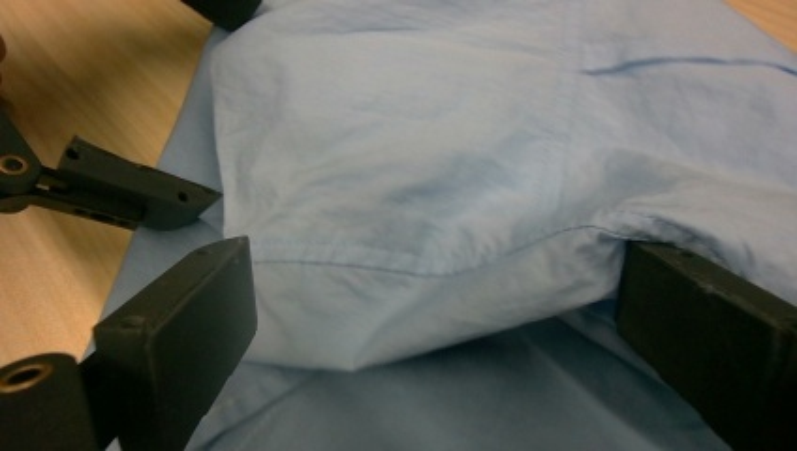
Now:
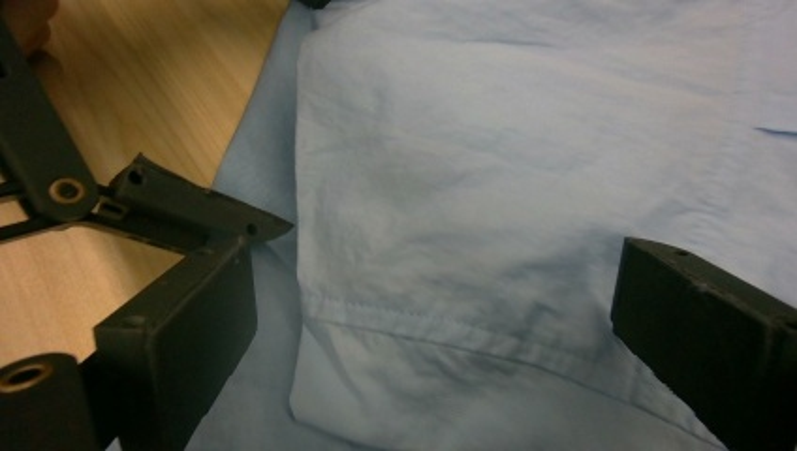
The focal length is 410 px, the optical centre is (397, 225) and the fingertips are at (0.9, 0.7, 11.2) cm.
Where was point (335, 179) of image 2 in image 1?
[249, 151]
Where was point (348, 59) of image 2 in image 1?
[250, 57]
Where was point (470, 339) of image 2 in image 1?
[371, 257]
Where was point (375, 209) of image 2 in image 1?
[281, 166]
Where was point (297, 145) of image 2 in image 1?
[216, 131]
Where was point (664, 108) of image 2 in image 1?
[511, 66]
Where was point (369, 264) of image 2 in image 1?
[278, 208]
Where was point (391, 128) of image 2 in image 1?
[290, 104]
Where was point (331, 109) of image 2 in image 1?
[241, 98]
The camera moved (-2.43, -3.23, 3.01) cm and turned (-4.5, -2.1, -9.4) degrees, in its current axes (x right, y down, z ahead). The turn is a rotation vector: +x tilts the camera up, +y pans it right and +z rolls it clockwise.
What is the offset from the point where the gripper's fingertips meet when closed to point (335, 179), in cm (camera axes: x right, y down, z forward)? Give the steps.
Same point in image 1: (249, 151)
Lens distortion: small
With the camera's turn undone = (249, 151) rotated by (4.5, 2.1, 9.4) degrees = (280, 96)
Shift in y = 96 − 179 = -83 px
Pixels from centre = 96 − 225 = -129 px
Depth = (focal length × move down − pixels from centre × move ahead) ÷ shift = (410 × (-3.23) − (-129) × 3.01) ÷ (-83) = (-1324.3 − (-388.29)) ÷ (-83) = -936.01 ÷ (-83) = 11.3 cm
Right of the camera = (x − centre x) × depth ÷ focal length = (335 − 397) × 11.3 ÷ 410 = -1.7 cm
Down from the camera = (y − centre y) × depth ÷ focal length = (179 − 225) × 11.3 ÷ 410 = -1.3 cm
From the fingertips = (right, down, depth) − fingertips = (-1.7, -1.3, 11.3) − (0.9, 0.7, 11.2) = (-2.6, -2.0, 0.1) cm
Between the fingers? no
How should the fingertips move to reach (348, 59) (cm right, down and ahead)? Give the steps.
Same point in image 1: (250, 57)
Lens distortion: small
With the camera's turn undone = (250, 57) rotated by (4.5, 2.1, 9.4) degrees = (294, -1)
Shift in y = -1 − 59 = -60 px
Pixels from centre = -1 − 225 = -226 px
Depth = (focal length × move down − pixels from centre × move ahead) ÷ shift = (410 × (-3.23) − (-226) × 3.01) ÷ (-60) = (-1324.3 − (-680.26)) ÷ (-60) = -644.04 ÷ (-60) = 10.7 cm
Right of the camera = (x − centre x) × depth ÷ focal length = (348 − 397) × 10.7 ÷ 410 = -1.3 cm
Down from the camera = (y − centre y) × depth ÷ focal length = (59 − 225) × 10.7 ÷ 410 = -4.3 cm
From the fingertips = (right, down, depth) − fingertips = (-1.3, -4.3, 10.7) − (0.9, 0.7, 11.2) = (-2.2, -5.0, -0.5) cm
Between the fingers? no
